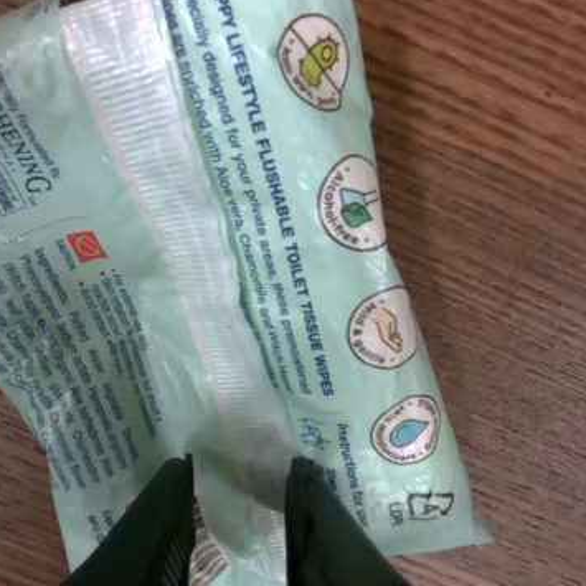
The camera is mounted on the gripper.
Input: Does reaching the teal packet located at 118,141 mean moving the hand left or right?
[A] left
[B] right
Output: A
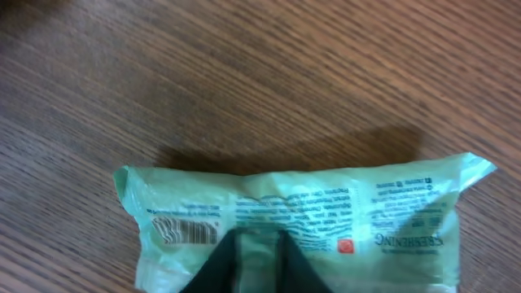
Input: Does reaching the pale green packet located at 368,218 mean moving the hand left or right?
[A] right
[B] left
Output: A
